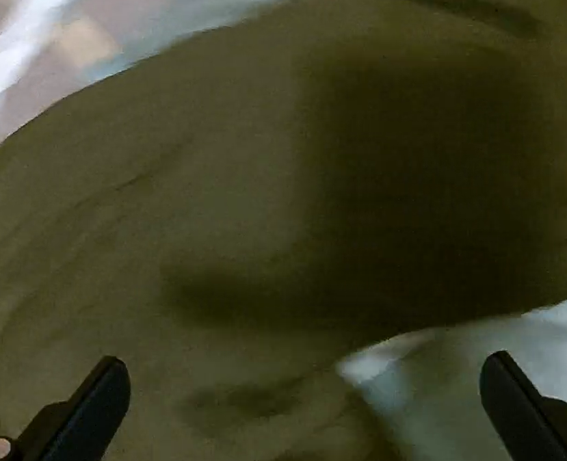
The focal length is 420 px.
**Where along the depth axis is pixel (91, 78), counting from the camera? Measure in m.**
0.310

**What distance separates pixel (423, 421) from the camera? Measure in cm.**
19.1

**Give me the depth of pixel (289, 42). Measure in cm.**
23.7

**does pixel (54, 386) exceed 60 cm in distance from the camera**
No.

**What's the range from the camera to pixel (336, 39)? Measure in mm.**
229

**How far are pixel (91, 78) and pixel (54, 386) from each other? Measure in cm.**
24.3

